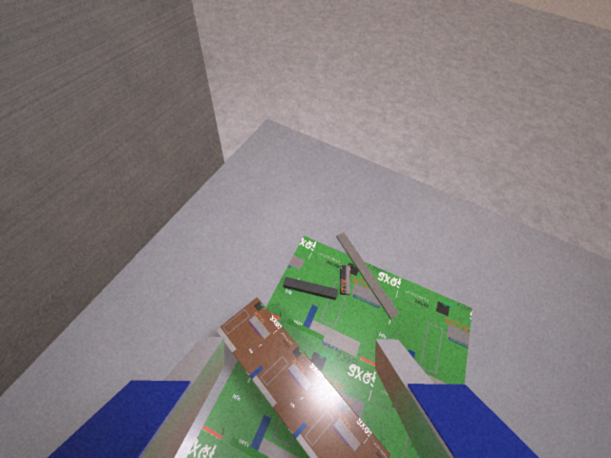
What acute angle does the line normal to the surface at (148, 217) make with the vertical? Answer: 90°
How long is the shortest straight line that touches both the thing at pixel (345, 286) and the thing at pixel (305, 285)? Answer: 0.005m
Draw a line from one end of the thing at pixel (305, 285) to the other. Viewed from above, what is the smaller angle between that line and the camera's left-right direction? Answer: 12°
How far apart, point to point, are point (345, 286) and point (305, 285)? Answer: 0.068m
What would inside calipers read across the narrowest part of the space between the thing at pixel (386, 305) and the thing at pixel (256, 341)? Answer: 0.152m
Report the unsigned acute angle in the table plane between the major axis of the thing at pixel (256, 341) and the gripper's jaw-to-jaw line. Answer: 46°
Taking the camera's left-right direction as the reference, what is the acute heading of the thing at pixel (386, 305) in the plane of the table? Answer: 62°
